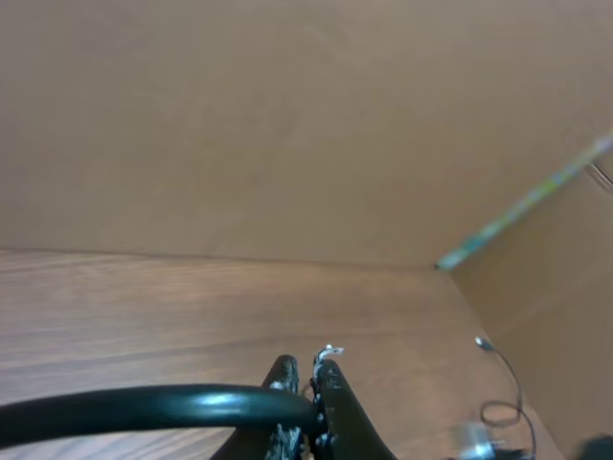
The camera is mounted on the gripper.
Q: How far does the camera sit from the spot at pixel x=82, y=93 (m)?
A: 0.431 m from the camera.
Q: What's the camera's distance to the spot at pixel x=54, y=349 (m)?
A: The depth is 0.501 m.
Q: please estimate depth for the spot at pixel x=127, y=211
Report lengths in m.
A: The camera is 0.579 m from the spot at pixel x=127, y=211.
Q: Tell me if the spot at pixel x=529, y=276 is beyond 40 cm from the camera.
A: yes
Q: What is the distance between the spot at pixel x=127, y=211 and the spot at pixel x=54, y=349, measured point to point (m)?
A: My estimate is 0.195 m.
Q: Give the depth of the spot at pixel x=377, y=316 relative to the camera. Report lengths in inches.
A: About 34.6 in.
